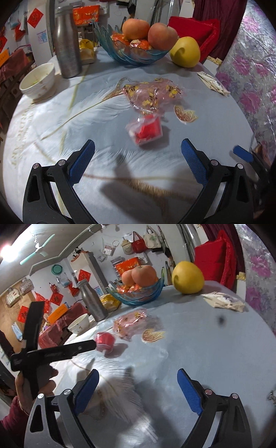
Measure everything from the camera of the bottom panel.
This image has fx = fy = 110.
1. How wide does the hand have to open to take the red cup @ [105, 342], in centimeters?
The red cup @ [105, 342] is approximately 5 cm in width.
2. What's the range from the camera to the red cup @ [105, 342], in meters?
The distance between the lens and the red cup @ [105, 342] is 0.22 m.
